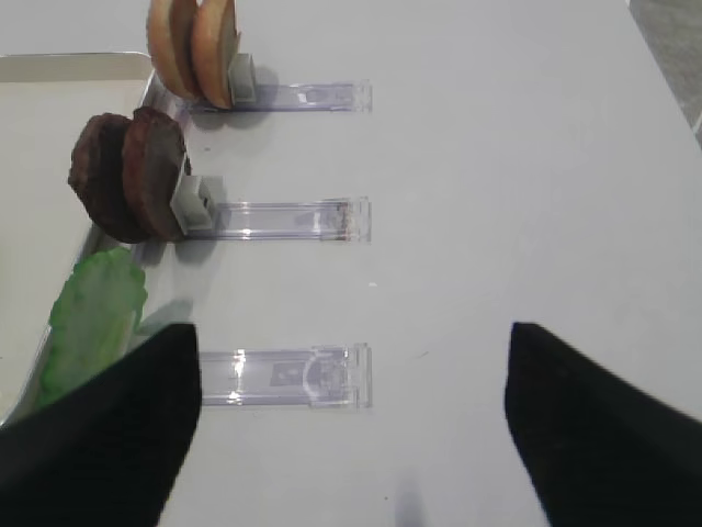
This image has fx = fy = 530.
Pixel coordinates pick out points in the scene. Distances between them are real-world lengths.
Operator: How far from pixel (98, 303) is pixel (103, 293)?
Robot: ~8 mm.
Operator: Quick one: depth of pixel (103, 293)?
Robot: ~287 mm.
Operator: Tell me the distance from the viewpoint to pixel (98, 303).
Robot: ~281 mm.
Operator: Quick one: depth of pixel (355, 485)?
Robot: ~298 mm.
